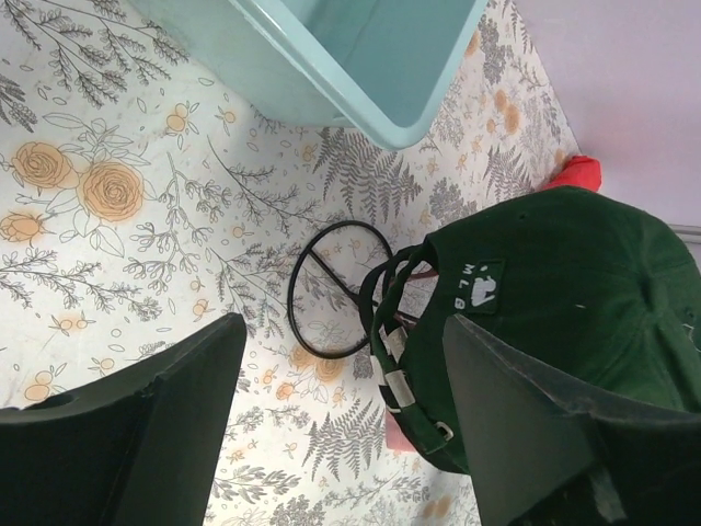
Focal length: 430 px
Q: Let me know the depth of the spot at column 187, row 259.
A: 32.5 cm.
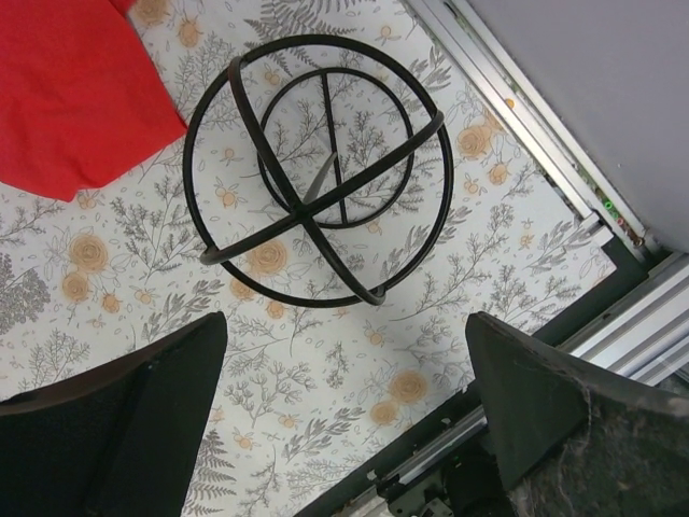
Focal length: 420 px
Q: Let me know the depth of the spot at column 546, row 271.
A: 41.5 cm.
